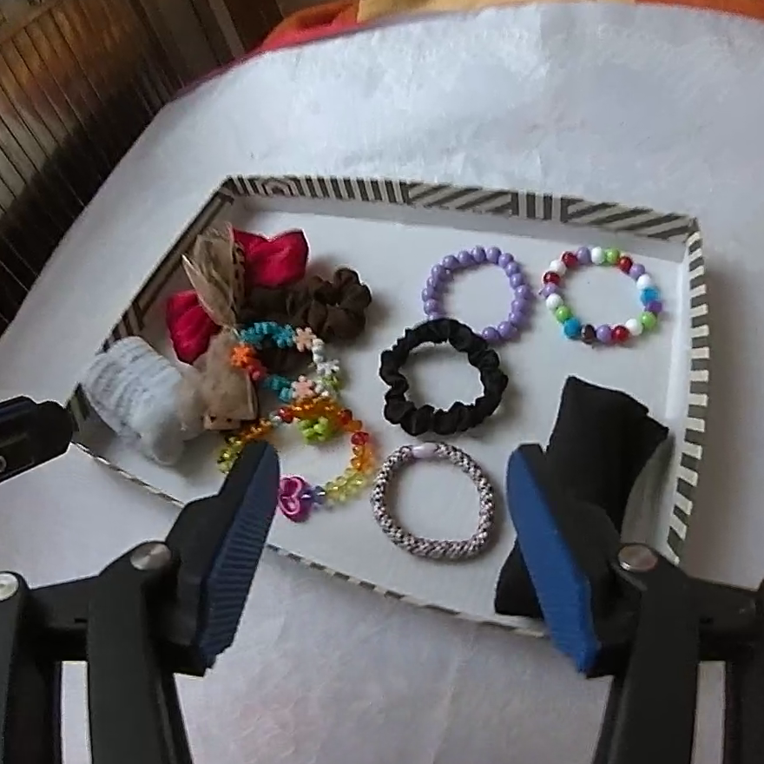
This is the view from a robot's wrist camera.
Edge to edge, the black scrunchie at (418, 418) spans 2.4 inches.
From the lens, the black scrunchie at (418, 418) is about 10.0 inches away.
